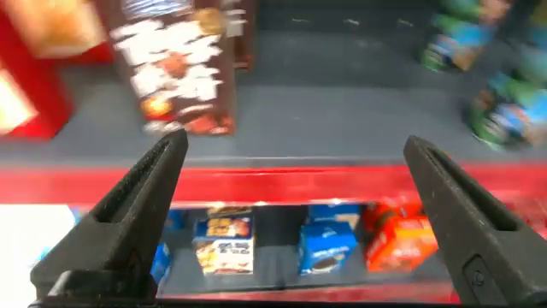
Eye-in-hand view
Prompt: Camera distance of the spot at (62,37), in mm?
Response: Somewhere near 347 mm.

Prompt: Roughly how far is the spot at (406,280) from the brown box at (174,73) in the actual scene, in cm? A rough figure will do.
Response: Approximately 65 cm.

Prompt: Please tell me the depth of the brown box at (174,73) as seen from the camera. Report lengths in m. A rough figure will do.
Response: Its depth is about 0.24 m.

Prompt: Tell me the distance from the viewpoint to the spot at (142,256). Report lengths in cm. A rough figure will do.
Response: Roughly 8 cm.

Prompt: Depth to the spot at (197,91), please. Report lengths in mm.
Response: 257 mm from the camera.

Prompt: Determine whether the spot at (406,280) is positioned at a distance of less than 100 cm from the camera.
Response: yes

